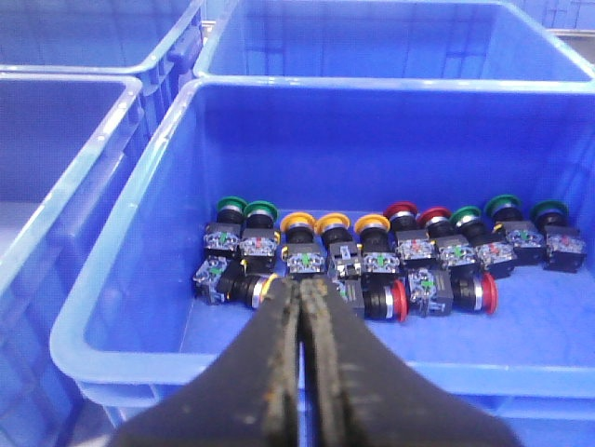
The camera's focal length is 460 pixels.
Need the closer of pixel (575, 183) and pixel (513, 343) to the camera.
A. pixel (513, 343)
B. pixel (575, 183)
A. pixel (513, 343)
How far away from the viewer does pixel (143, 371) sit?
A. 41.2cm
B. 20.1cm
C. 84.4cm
B. 20.1cm
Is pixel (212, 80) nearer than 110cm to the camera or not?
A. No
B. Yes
B. Yes
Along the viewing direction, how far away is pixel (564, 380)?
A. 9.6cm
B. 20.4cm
B. 20.4cm
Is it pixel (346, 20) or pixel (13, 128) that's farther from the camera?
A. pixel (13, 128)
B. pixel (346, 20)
B. pixel (346, 20)
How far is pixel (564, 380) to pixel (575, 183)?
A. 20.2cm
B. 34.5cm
B. 34.5cm
